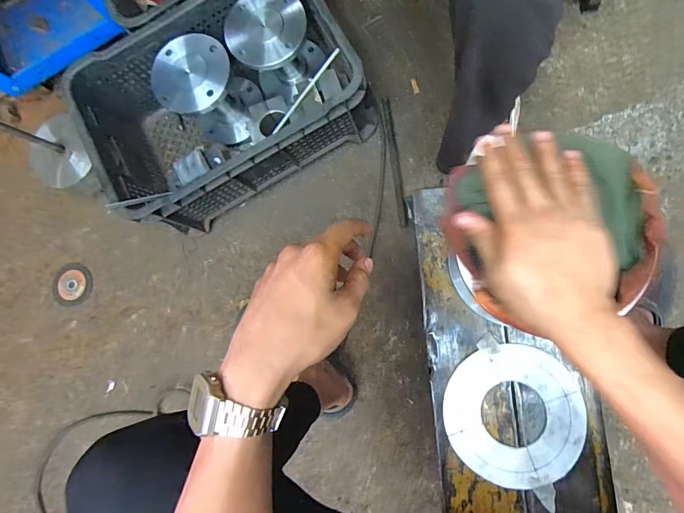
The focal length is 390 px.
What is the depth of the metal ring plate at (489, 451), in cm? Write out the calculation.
Edges: (514, 344), (514, 490)
Physical size ≈ 17.5 cm
Size in pixels = 490 - 344 = 146 px
Depth = focal length * physical size / size in pixels = 390 * 17.5 / 146 = 46.7 cm
